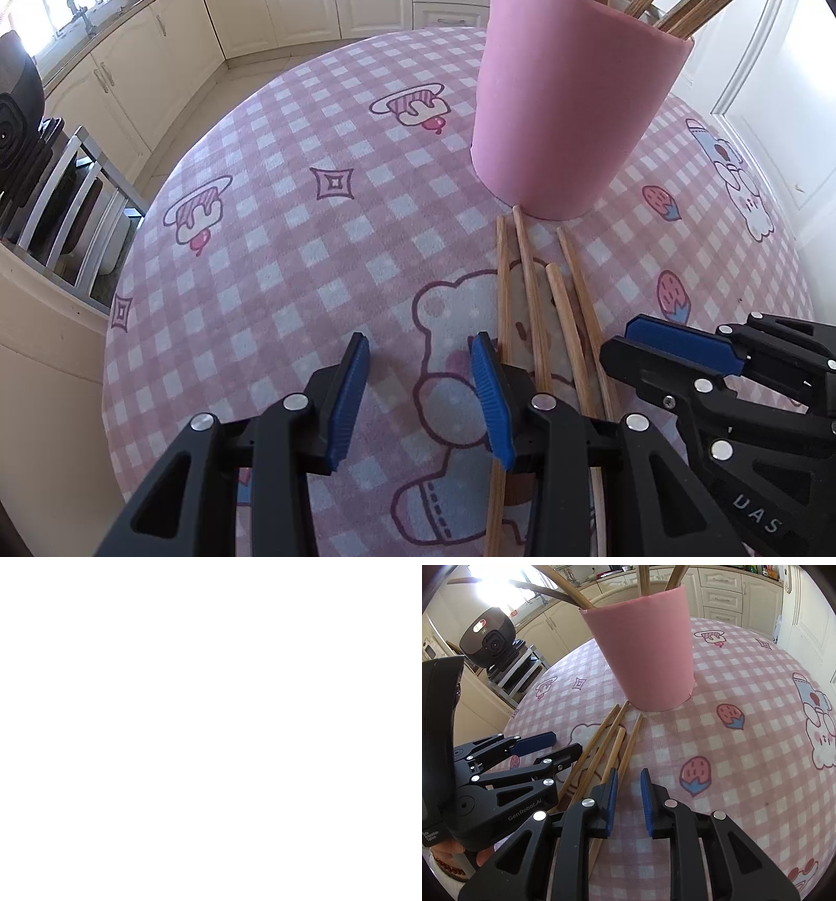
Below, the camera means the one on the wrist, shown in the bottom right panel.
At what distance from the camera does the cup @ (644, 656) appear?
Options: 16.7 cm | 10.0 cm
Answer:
10.0 cm
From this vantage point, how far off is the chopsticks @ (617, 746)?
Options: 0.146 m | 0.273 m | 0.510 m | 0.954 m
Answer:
0.146 m
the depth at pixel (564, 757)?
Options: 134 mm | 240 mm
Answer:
134 mm
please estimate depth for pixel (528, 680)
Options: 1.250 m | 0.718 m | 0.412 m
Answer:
0.718 m
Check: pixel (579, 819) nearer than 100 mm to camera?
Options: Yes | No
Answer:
Yes
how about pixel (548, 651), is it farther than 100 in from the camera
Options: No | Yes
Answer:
No
